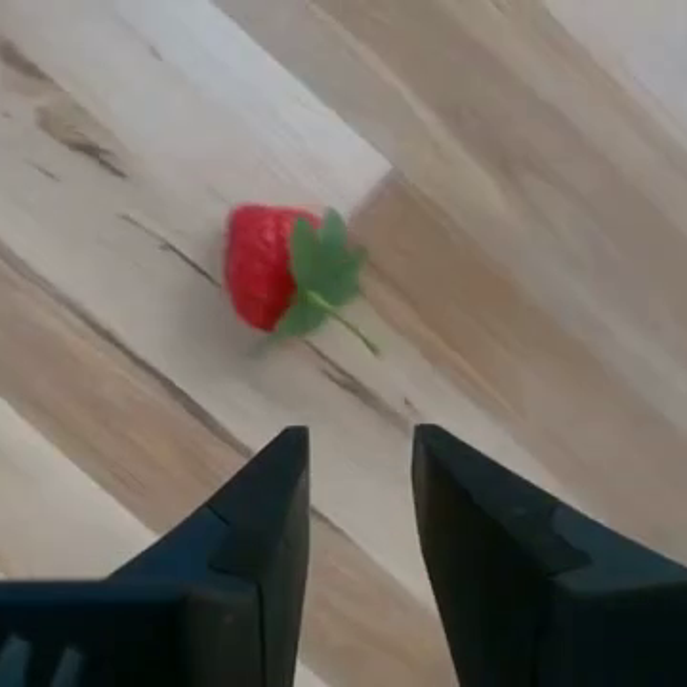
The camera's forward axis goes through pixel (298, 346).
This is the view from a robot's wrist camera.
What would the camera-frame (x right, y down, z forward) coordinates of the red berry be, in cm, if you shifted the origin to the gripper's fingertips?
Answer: (-2.3, -3.4, 5.6)
